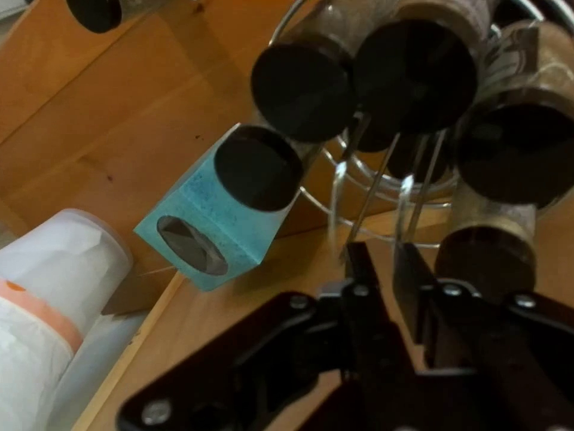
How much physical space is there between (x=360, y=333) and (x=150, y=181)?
1.889 ft

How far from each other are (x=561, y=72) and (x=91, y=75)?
0.518 m

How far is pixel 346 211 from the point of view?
0.513m

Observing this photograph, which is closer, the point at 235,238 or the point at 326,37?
the point at 326,37

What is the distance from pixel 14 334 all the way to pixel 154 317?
7.04 inches

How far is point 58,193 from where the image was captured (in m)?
0.745

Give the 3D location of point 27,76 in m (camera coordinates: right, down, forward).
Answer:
(-0.338, -0.181, 0.586)

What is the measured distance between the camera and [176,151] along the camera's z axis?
56.8cm

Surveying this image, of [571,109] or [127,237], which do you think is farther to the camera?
[127,237]

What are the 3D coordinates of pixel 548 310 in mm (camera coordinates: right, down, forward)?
(69, 25, 113)

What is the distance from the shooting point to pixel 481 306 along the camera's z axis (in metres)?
0.119

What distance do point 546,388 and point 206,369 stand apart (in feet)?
0.219

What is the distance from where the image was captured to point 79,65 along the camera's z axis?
0.536 m

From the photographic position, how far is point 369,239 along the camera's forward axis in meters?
0.482

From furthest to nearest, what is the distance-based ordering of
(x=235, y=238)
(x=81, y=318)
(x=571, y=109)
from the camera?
1. (x=81, y=318)
2. (x=235, y=238)
3. (x=571, y=109)

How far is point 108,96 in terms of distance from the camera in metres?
0.553

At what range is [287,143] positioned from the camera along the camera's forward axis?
183 mm

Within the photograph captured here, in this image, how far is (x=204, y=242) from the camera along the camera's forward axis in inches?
17.98

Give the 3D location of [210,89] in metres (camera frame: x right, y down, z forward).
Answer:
(-0.083, -0.137, 0.482)

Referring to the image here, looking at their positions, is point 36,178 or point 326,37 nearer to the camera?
point 326,37

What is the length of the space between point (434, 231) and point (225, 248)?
0.209 metres

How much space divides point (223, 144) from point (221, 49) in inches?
11.58

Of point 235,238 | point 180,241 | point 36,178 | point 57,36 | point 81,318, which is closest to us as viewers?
point 235,238
